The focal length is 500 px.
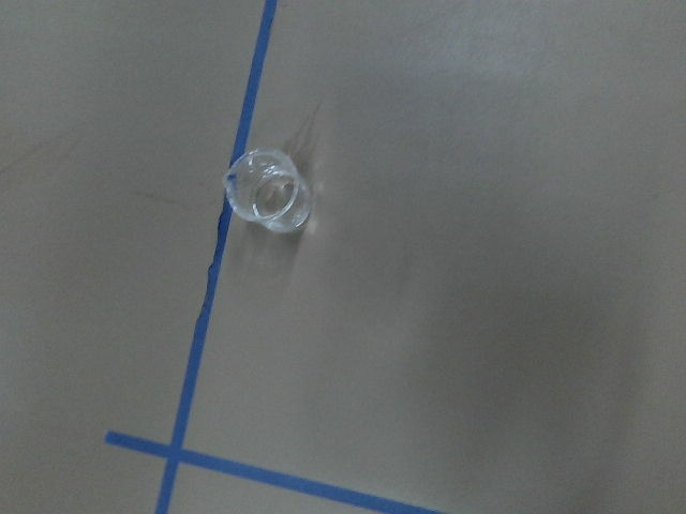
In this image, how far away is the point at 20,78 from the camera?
16.98 inches

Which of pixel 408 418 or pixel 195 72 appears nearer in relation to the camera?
pixel 408 418

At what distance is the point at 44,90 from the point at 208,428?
32.0 cm

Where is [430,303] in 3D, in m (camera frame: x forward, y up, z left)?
(0.364, -0.036, -0.063)

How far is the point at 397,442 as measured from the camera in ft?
1.17

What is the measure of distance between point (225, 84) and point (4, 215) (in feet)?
0.72

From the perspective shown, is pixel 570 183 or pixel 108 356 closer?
pixel 570 183

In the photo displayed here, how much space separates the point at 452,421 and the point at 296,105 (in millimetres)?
267

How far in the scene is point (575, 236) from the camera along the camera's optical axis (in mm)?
354

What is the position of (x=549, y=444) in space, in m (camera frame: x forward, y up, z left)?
(0.344, -0.132, -0.142)

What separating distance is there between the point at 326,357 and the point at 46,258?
0.25 metres

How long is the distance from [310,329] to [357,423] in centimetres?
7.7

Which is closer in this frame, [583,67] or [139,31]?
[583,67]

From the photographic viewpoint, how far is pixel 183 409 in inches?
15.04

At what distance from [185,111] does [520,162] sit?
26.7 centimetres

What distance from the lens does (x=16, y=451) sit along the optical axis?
0.40 metres

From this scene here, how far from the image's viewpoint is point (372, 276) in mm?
372

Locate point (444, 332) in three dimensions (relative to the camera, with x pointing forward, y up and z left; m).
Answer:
(0.361, -0.056, -0.073)

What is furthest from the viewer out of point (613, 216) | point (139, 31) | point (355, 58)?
point (139, 31)

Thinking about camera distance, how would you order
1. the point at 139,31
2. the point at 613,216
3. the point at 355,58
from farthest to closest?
1. the point at 139,31
2. the point at 355,58
3. the point at 613,216

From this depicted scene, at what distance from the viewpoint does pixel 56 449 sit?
394 millimetres

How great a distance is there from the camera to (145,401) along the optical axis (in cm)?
38.7

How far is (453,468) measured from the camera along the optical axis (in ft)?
1.15
